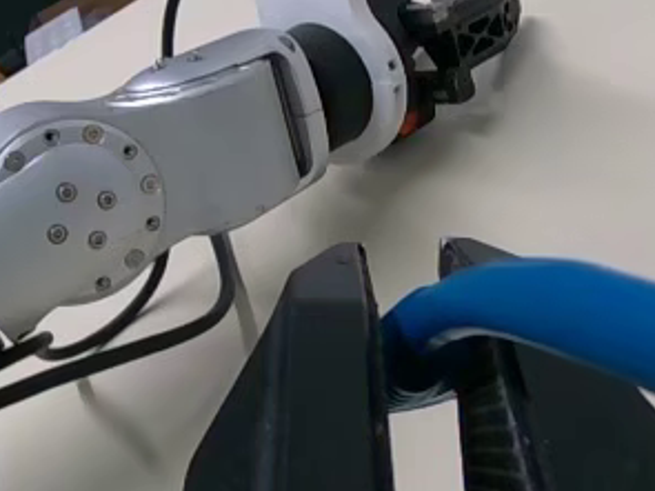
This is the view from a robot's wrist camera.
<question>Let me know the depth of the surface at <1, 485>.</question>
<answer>0.311 meters.</answer>
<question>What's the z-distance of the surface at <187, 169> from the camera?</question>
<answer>0.260 meters.</answer>
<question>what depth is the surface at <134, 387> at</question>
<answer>0.317 meters.</answer>
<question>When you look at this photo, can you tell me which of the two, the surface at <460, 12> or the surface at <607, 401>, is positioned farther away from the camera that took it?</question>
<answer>The surface at <460, 12>.</answer>
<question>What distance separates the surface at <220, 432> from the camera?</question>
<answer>0.071 meters.</answer>
